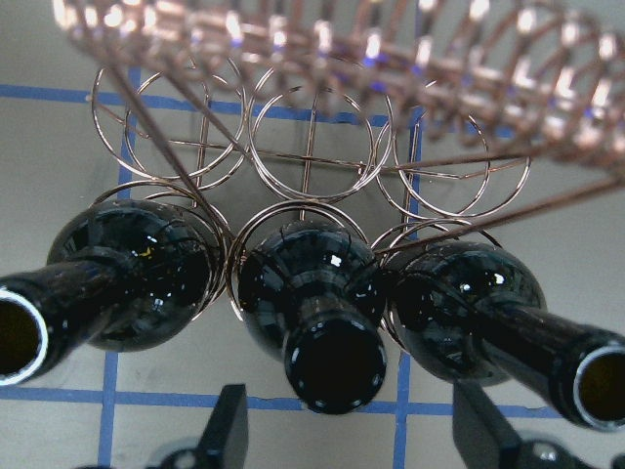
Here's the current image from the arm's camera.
Give the sideways, vertical and forward/back distances from the fingertips to the basket located at (304, 147). In centimetres, please. -> left: 2.1, then up: 11.1, then forward: 22.8
By how much, and which way, is the wine located at (327, 323) off to the side of the gripper, in centimetres? -> left: 0.8
What's the distance from the claw tips to the coiled handle located at (391, 68), in centimetres? Leave out the unit. -> 12.5
need the TCP aimed at the wine located at (327, 323), camera frame up or down? -> up
